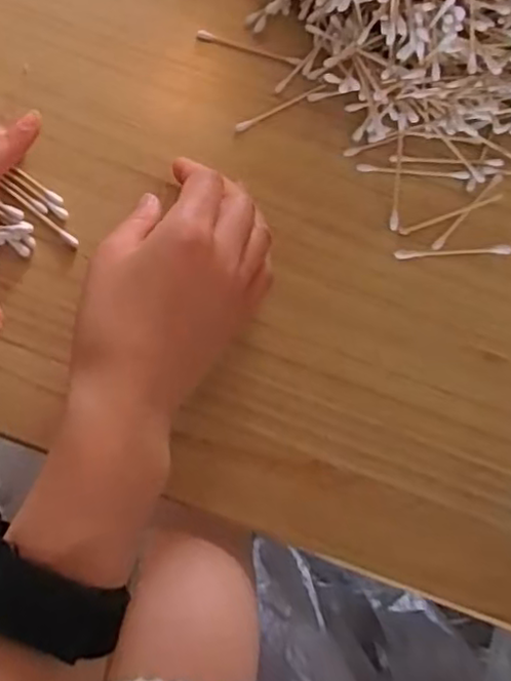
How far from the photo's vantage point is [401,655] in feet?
2.36

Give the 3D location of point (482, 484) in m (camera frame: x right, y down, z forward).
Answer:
(0.111, 0.064, 0.387)

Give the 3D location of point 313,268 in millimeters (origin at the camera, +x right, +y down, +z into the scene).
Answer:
(32, -44, 386)

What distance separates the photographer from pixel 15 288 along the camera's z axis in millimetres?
348

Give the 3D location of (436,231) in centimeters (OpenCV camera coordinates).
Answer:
(10.5, -6.8, 40.1)

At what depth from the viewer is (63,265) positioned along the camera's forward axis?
1.164ft

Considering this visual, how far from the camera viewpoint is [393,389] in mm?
386

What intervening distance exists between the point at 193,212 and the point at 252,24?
0.17 metres

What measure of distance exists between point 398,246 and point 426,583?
0.545ft

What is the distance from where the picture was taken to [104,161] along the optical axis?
1.205 feet

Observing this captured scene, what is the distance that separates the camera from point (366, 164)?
0.40m

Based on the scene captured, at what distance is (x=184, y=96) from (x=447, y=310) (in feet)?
0.64

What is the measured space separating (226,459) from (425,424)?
0.11 m

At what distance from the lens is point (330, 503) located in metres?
0.37

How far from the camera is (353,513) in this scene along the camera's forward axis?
14.67 inches

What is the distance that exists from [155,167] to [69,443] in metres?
0.17

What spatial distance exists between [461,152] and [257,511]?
240 millimetres

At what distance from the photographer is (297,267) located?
384 millimetres
